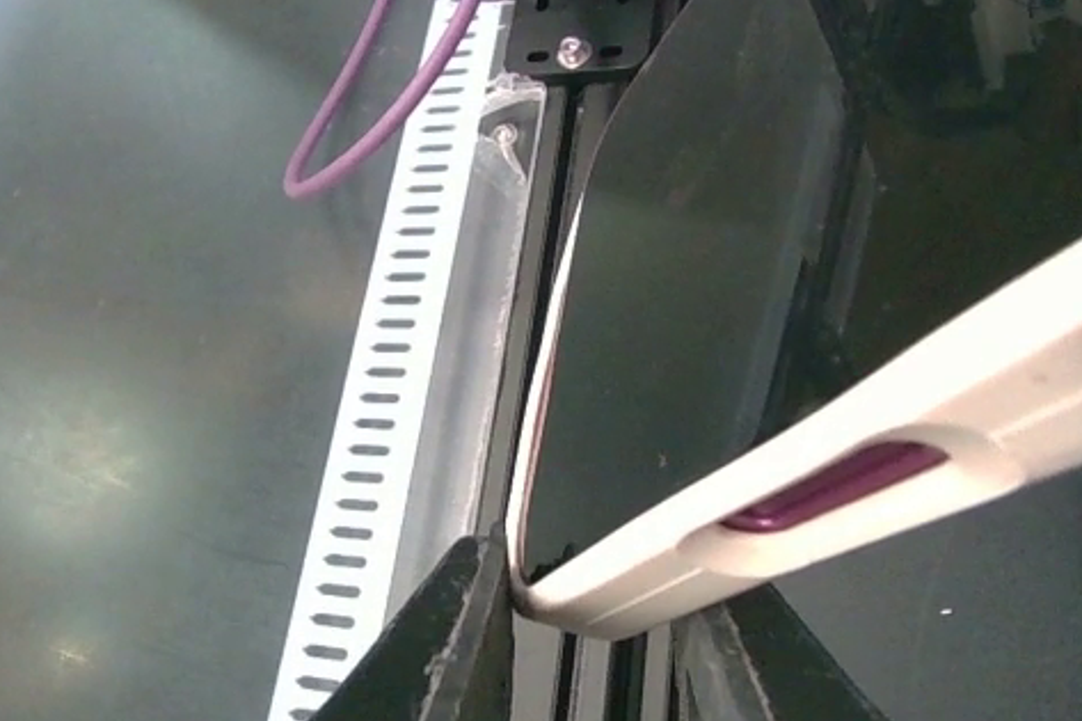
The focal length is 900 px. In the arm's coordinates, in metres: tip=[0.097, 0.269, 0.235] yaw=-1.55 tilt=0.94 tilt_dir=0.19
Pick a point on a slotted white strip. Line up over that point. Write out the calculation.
Slotted white strip: at (341, 596)
Spot straight below the gripper: (595, 580)
Error right in the picture ≈ -0.153 m
Error up in the picture ≈ 0.029 m
Picture right, in the arm's axes = (cos(yaw), sin(yaw)) = (cos(-1.55), sin(-1.55)) = (0.021, -1.000)
Picture up, in the arm's axes = (-sin(yaw), cos(yaw)) = (1.000, 0.021)
Move = error right × picture right + error up × picture up = -0.153 × (0.021, -1.000) + 0.029 × (1.000, 0.021) = (0.026, 0.154) m
Goal = tip + move = (0.097, 0.269) + (0.026, 0.154) = (0.123, 0.423) m
Distance to move = √(0.026² + 0.154²) = 0.156 m
Lined up already (within 0.02 m)? 0.156 ≥ 0.02, so no
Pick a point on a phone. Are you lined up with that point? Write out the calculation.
Phone: at (1032, 294)
Spot straight below the gripper: (595, 580)
Error right in the picture ≈ 0.034 m
Error up in the picture ≈ 0.004 m
Picture right, in the arm's axes = (cos(yaw), sin(yaw)) = (cos(-1.55), sin(-1.55)) = (0.021, -1.000)
Picture up, in the arm's axes = (-sin(yaw), cos(yaw)) = (1.000, 0.021)
Move = error right × picture right + error up × picture up = 0.034 × (0.021, -1.000) + 0.004 × (1.000, 0.021) = (0.005, -0.034) m
Goal = tip + move = (0.097, 0.269) + (0.005, -0.034) = (0.102, 0.235) m
Distance to move = √(0.005² + (-0.034)²) = 0.034 m
Lined up (within 0.02 m)? 0.034 ≥ 0.02, so no
